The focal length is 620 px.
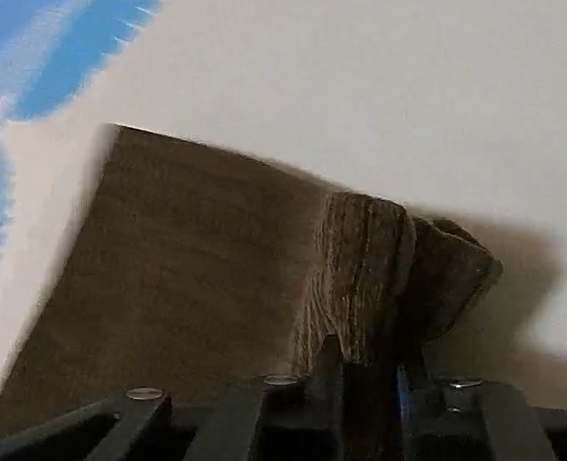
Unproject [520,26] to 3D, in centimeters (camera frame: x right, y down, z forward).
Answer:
(9.0, -7.9, 21.8)

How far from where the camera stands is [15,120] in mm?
498

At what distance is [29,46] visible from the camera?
55.3 cm

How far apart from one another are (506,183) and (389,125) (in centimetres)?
6.0

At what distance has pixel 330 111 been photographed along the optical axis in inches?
10.54

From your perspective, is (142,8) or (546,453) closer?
(546,453)

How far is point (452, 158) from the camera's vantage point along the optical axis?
217 millimetres

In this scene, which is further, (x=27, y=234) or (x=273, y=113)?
(x=27, y=234)

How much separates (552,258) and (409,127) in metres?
0.083

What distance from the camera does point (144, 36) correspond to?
1.342ft

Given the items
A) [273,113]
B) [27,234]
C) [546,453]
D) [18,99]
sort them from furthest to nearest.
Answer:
1. [18,99]
2. [27,234]
3. [273,113]
4. [546,453]

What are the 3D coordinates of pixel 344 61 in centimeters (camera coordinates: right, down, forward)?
(2.7, -7.6, 27.3)

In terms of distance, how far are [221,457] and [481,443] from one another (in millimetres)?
35

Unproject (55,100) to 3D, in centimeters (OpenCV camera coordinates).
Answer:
(-18.3, -9.9, 46.2)

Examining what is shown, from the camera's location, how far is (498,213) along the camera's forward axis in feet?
0.647

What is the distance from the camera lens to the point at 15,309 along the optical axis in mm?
380

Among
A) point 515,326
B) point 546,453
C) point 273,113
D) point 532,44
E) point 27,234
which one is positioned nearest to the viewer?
point 546,453

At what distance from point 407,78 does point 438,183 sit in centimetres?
5.4

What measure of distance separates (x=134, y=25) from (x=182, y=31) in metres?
0.070

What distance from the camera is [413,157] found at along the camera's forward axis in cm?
22.9

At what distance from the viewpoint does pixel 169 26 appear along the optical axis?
39.2cm
